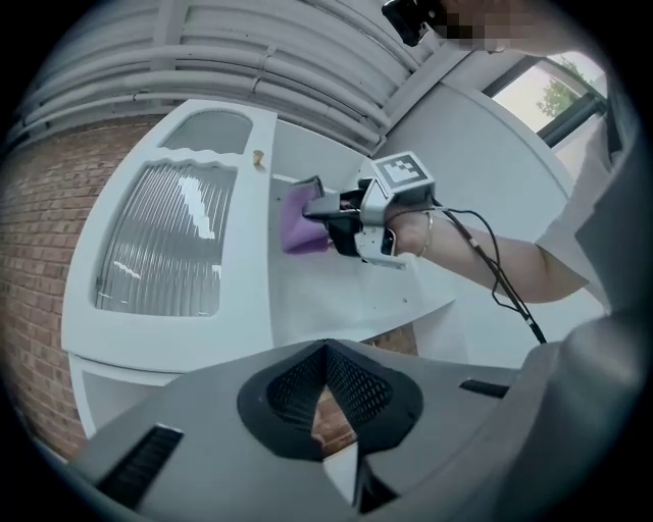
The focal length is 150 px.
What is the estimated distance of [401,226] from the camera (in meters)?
0.19

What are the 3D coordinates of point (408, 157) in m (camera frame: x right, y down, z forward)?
(0.111, -0.141, 0.172)

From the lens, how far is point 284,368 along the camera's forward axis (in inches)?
2.59

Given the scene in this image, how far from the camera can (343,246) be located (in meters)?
0.25

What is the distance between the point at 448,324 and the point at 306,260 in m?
0.67

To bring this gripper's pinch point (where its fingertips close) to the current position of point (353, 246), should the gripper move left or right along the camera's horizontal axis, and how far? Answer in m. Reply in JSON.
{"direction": "right", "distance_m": 0.035}

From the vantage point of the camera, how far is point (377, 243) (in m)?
0.19

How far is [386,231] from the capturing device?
19.0cm

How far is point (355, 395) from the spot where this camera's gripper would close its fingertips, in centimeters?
4.7

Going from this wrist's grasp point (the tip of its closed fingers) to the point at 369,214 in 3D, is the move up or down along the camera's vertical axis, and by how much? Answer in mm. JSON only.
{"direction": "up", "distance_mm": 110}

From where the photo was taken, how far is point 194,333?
0.414 ft

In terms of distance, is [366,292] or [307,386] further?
[366,292]

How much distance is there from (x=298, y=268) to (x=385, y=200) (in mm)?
390

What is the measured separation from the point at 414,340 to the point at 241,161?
1101mm

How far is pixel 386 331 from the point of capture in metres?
0.28

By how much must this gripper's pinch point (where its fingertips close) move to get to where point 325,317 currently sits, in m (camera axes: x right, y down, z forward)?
(-0.010, 0.135, 0.383)

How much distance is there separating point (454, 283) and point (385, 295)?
1.135 feet

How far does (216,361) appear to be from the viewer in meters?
0.13

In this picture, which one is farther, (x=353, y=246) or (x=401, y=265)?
(x=353, y=246)

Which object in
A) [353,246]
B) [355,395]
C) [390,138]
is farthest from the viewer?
[390,138]

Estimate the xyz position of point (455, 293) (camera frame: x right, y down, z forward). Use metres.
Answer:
(0.543, 0.137, 0.533)

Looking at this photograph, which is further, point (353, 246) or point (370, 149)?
point (370, 149)

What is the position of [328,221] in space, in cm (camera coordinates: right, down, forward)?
(0.2, -6.2, 23.8)

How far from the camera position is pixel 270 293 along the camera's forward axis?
436 mm

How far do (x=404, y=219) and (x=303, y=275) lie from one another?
1.260ft

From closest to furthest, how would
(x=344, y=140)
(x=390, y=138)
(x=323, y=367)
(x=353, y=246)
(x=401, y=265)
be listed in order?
(x=323, y=367) → (x=401, y=265) → (x=353, y=246) → (x=344, y=140) → (x=390, y=138)

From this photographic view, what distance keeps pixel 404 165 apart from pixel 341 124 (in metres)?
1.17
